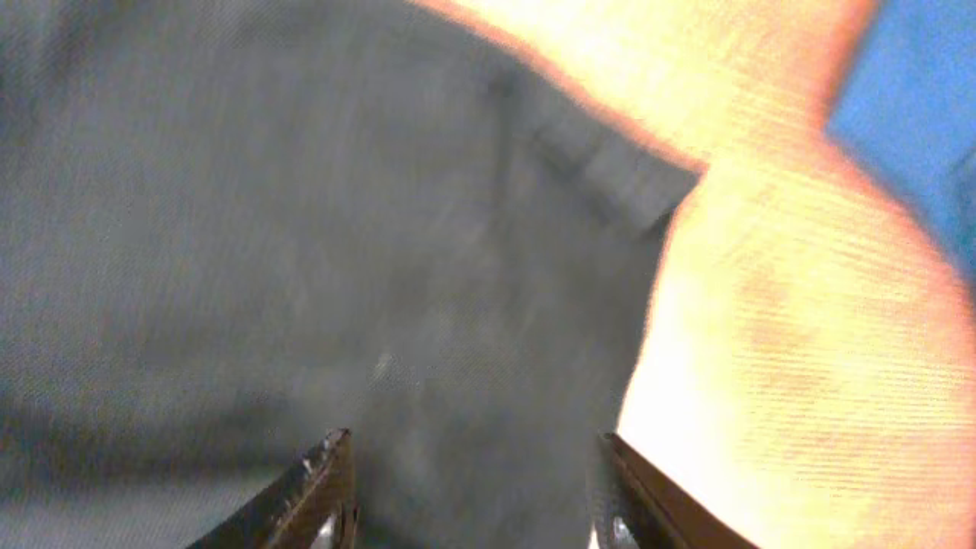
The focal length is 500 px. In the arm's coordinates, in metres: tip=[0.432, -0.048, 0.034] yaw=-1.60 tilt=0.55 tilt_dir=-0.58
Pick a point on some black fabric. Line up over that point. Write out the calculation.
Black fabric: pixel (313, 256)
Spot straight below the gripper: (434, 402)
Gap right in the picture ≈ -0.033 m
Gap up in the picture ≈ 0.040 m
Picture right, in the arm's axes = (cos(yaw), sin(yaw)) = (cos(-1.60), sin(-1.60)) = (-0.029, -1.000)
Picture up, in the arm's axes = (-sin(yaw), cos(yaw)) = (1.000, -0.029)
Move = gap right * picture right + gap up * picture up = -0.033 * (-0.029, -1.000) + 0.040 * (1.000, -0.029) = (0.041, 0.032) m
Target = tip + move = (0.432, -0.048) + (0.041, 0.032) = (0.473, -0.016) m
Length of the move = sqrt(0.041^2 + 0.032^2) = 0.052 m
Lined up before the move (within 0.02 m)? 0.052 >= 0.02, so no
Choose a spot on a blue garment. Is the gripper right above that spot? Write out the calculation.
Blue garment: pixel (903, 121)
Spot straight below the gripper: (434, 402)
Gap right in the picture ≈ 0.169 m
Gap up in the picture ≈ 0.094 m
Picture right, in the arm's axes = (cos(yaw), sin(yaw)) = (cos(-1.60), sin(-1.60)) = (-0.029, -1.000)
Picture up, in the arm's axes = (-sin(yaw), cos(yaw)) = (1.000, -0.029)
Move = gap right * picture right + gap up * picture up = 0.169 * (-0.029, -1.000) + 0.094 * (1.000, -0.029) = (0.089, -0.172) m
Target = tip + move = (0.432, -0.048) + (0.089, -0.172) = (0.521, -0.220) m
Length of the move = sqrt(0.089^2 + (-0.172)^2) = 0.194 m
Lined up (within 0.02 m)? 0.194 >= 0.02, so no
